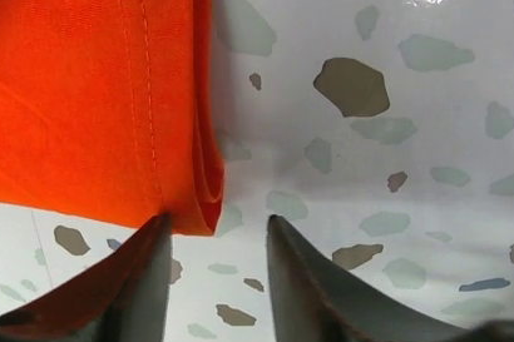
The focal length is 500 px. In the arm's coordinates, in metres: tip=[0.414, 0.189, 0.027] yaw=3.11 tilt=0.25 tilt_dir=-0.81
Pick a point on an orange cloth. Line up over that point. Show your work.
Orange cloth: pixel (9, 8)
Spot straight below the gripper: (220, 214)
Gap right in the picture ≈ -0.055 m
Gap up in the picture ≈ 0.061 m
Picture right, in the arm's axes = (cos(yaw), sin(yaw)) = (cos(3.11), sin(3.11)) = (-1.000, 0.032)
Picture up, in the arm's axes = (-sin(yaw), cos(yaw)) = (-0.032, -1.000)
Move = gap right × picture right + gap up × picture up = -0.055 × (-1.000, 0.032) + 0.061 × (-0.032, -1.000) = (0.053, -0.063) m
New position = tip + move = (0.414, 0.189) + (0.053, -0.063) = (0.467, 0.126) m
Length of the move = √(0.053² + (-0.063)²) = 0.082 m
Already lined up (within 0.02 m)? 0.082 ≥ 0.02, so no
